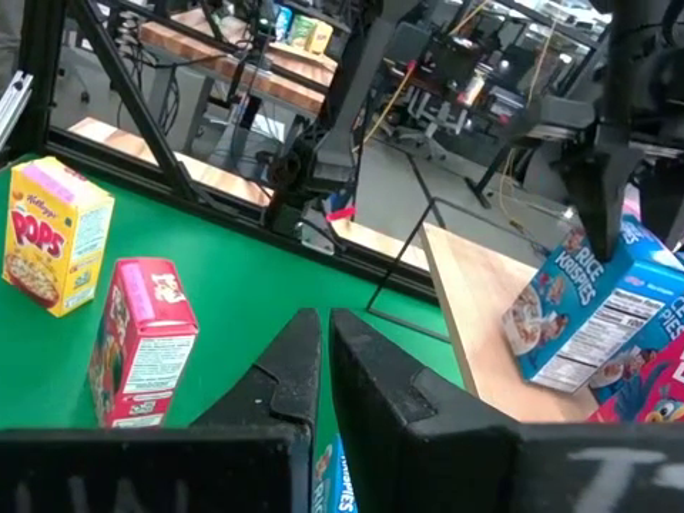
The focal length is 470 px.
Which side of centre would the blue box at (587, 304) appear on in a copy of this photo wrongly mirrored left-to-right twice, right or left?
right
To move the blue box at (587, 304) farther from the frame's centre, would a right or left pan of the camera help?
left
